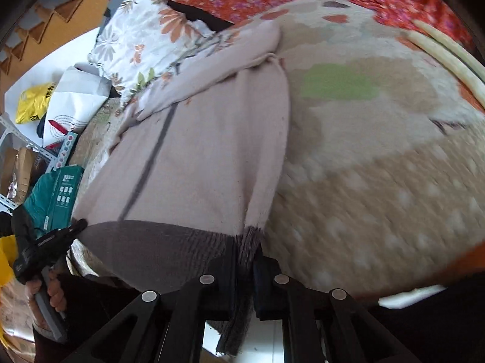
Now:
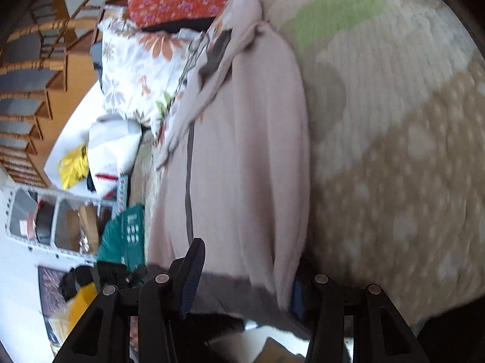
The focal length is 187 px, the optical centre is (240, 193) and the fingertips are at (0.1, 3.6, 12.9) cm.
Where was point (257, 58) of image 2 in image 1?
[259, 79]
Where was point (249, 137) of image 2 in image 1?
[238, 135]
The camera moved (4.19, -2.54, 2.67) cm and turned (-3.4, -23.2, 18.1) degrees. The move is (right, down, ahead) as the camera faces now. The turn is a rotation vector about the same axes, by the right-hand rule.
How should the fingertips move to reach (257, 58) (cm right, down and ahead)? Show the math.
In image 1: (259, 79)
Lens distortion: too large to triangulate
Depth ≈ 14.1 cm
Right of the camera ≈ 1.6 cm
Down from the camera ≈ -12.6 cm
Offset = (right, down, depth) - fingertips = (1.6, -12.6, 14.1) - (0.1, 3.6, 12.9) = (1.5, -16.2, 1.2) cm
Between the fingers? no
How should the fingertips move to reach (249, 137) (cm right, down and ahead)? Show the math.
In image 1: (238, 135)
Lens distortion: small
Without the rotation = (238, 135) rotated by (3.4, 23.2, -18.1) degrees = (295, 110)
Parallax in x = 295 - 249 = 46 px
Pixels from centre = 295 - 240 = 55 px
Depth = (focal length × move right - pixels from centre × move ahead) / parallax = (187 × 4.19 - 55 × 2.67) / 46 = (783.53 - 146.85) / 46 = 636.68 / 46 = 13.8 cm
Right of the camera = (x - centre x) × depth / focal length = (249 - 240) × 13.8 / 187 = 0.7 cm
Down from the camera = (y - centre y) × depth / focal length = (137 - 193) × 13.8 / 187 = -4.1 cm
Offset = (right, down, depth) - fingertips = (0.7, -4.1, 13.8) - (0.1, 3.6, 12.9) = (0.6, -7.7, 0.9) cm
Between the fingers? no
